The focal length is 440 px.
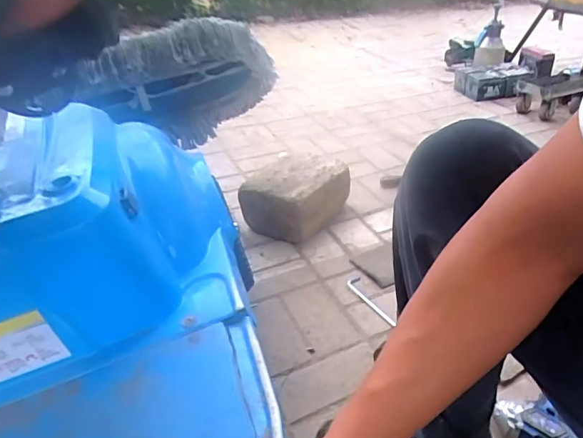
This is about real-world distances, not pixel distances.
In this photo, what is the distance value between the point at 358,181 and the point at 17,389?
0.990 m

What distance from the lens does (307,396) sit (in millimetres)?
728

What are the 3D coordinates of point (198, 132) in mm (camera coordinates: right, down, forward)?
(-198, -191, 1052)

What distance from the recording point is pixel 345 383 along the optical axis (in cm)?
74.2

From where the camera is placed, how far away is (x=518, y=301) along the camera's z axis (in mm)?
281

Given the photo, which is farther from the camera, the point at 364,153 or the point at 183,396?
the point at 364,153

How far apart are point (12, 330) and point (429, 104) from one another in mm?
1670

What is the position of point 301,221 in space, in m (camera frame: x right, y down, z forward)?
(0.029, 0.008, 1.079)

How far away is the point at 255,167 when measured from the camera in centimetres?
146.8

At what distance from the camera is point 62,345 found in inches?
21.67

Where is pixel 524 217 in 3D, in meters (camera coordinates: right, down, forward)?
(0.152, -0.001, 0.269)

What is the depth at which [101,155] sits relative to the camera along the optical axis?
0.628 m

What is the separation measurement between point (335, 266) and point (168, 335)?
515mm

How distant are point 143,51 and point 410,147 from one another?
3.195ft

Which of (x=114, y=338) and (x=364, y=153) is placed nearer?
(x=114, y=338)

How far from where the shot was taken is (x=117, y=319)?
0.564 metres

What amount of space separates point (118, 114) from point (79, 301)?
0.506 metres

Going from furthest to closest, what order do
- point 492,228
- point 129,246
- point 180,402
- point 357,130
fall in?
point 357,130 > point 129,246 > point 180,402 > point 492,228

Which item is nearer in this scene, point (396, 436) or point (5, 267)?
point (396, 436)

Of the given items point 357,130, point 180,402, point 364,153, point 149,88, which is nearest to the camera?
point 180,402

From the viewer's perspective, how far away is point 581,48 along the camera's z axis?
89.32 inches

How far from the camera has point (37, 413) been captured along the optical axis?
20.53 inches

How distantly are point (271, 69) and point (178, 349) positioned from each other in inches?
26.21
